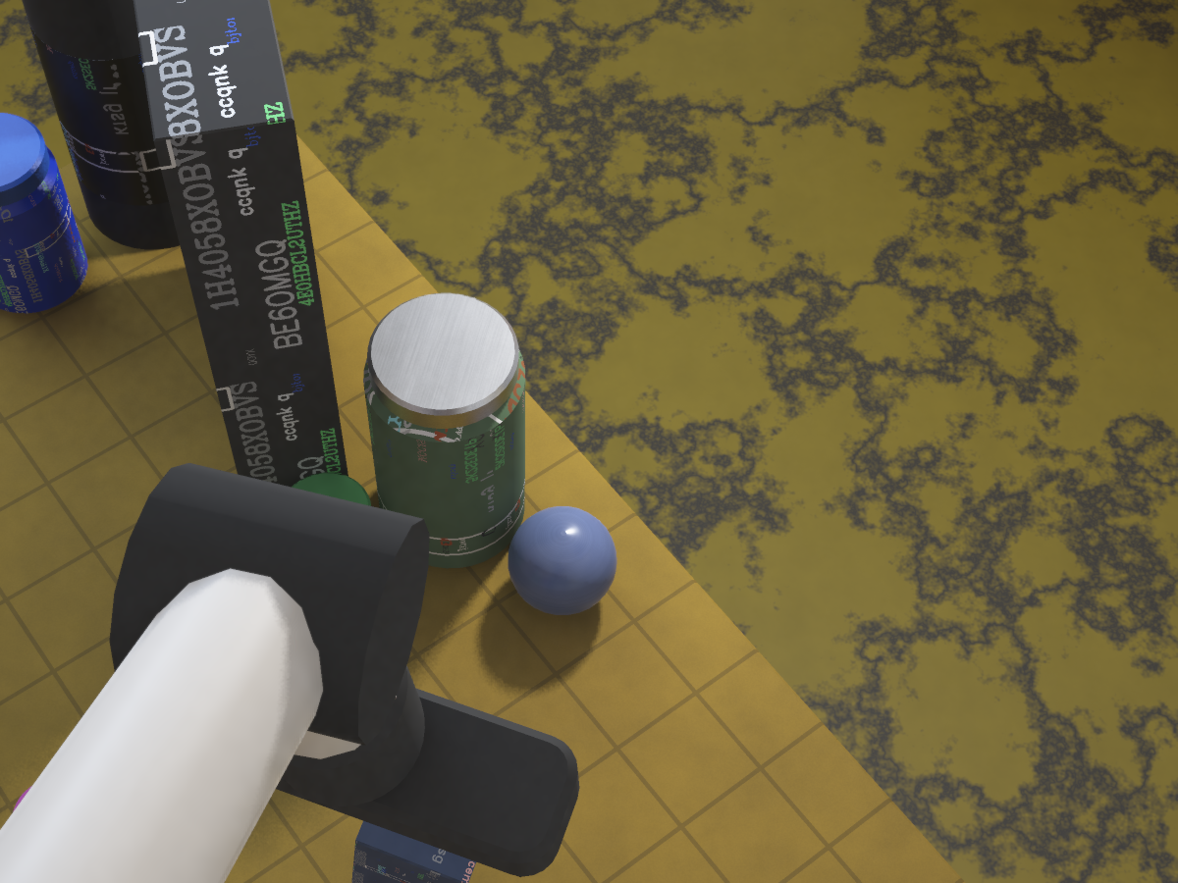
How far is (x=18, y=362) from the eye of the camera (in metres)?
1.002

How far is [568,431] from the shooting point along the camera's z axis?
1839mm

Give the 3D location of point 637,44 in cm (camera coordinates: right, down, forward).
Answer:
(5.9, -48.3, 215.1)

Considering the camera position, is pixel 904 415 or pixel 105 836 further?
pixel 904 415

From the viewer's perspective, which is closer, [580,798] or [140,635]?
[140,635]

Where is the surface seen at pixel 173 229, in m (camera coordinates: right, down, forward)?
(-0.244, -0.125, 1.038)

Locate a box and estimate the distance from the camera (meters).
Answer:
[243, 229], 0.744 meters

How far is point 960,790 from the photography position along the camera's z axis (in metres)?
1.635

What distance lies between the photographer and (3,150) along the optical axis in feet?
3.104

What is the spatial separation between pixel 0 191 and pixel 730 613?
96.1 centimetres

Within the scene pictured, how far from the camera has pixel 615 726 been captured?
892 mm

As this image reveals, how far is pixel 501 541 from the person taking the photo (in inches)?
36.59

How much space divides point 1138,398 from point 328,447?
4.019 feet

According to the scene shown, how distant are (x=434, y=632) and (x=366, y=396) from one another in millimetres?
144

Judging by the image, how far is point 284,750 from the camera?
0.378m

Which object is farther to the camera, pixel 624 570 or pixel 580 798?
pixel 624 570

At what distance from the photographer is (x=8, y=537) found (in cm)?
94.0

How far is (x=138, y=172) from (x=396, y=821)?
56.9 cm
